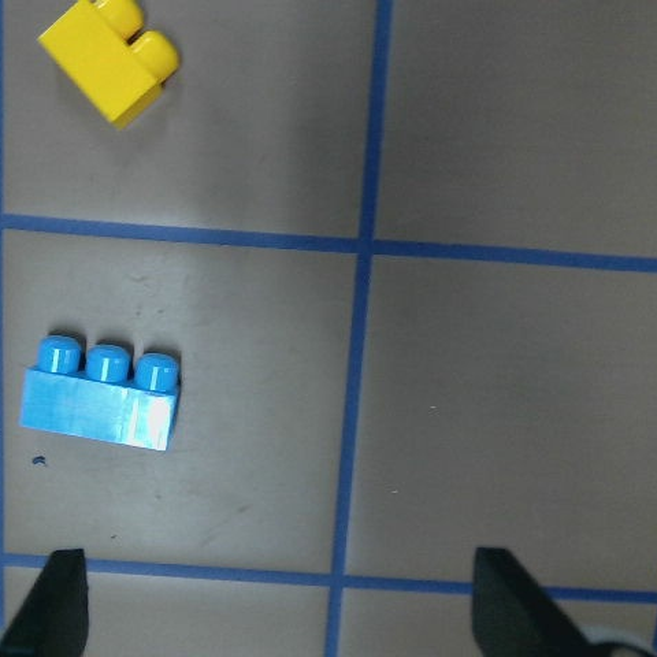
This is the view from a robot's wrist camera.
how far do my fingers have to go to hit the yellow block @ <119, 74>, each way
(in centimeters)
8.1 cm left, then 18.2 cm up, then 22.9 cm forward
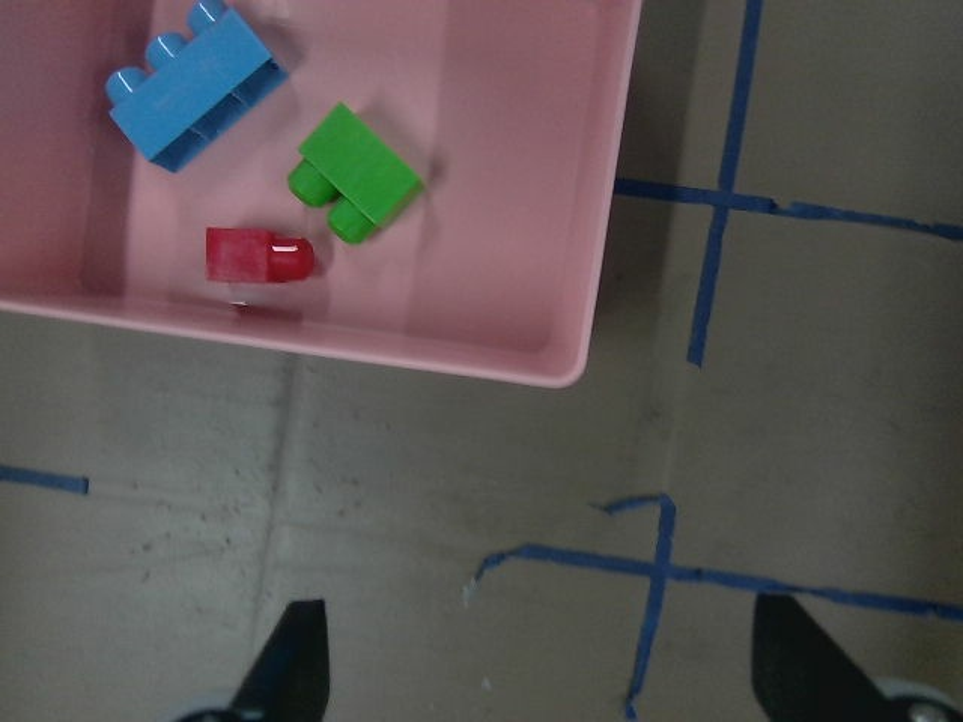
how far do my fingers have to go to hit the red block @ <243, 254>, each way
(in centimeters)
15.3 cm left, then 9.1 cm up, then 25.7 cm forward
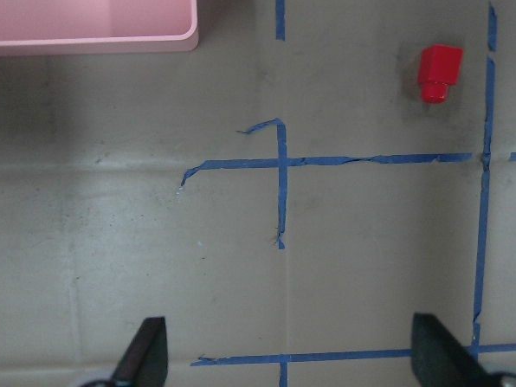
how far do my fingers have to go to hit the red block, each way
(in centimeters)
18.0 cm right, then 15.3 cm up, then 28.1 cm forward
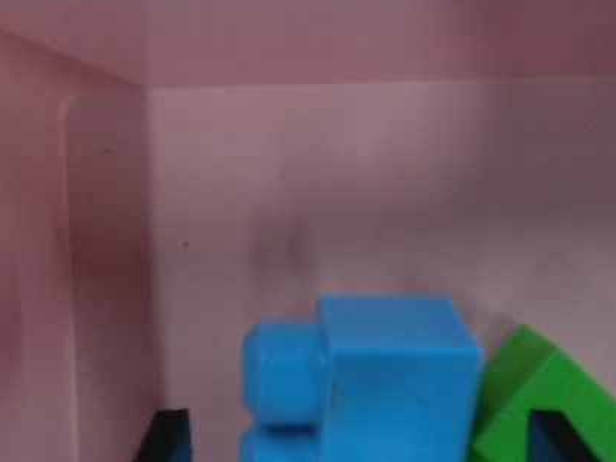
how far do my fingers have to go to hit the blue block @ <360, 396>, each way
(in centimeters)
0.1 cm left, then 0.8 cm up, then 0.2 cm forward
